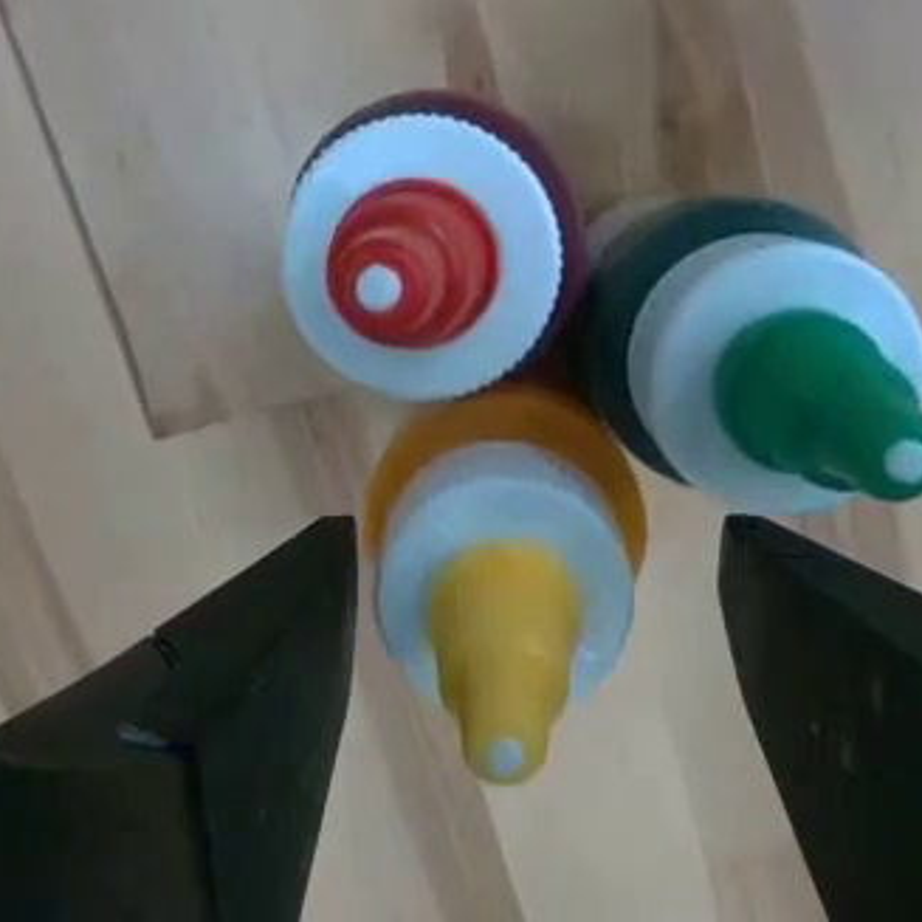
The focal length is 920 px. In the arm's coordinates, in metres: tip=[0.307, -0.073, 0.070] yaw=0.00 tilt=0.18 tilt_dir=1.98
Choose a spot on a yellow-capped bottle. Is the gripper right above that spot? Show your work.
Yellow-capped bottle: pixel (503, 570)
Going straight down, the gripper lands at: (560, 569)
Error right in the picture: about -0.006 m
Error up in the picture: about 0.007 m
Picture right, in the arm's axes = (cos(yaw), sin(yaw)) = (cos(0.00), sin(0.00)) = (1.000, 0.000)
Picture up, in the arm's axes = (-sin(yaw), cos(yaw)) = (0.000, 1.000)
Move = error right * picture right + error up * picture up = -0.006 * (1.000, 0.000) + 0.007 * (0.000, 1.000) = (-0.006, 0.007) m
Goal = tip + move = (0.307, -0.073) + (-0.006, 0.007) = (0.301, -0.066) m
Distance to move = sqrt((-0.006)^2 + 0.007^2) = 0.009 m
Lined up (within 0.02 m)? 0.009 < 0.02, so yes
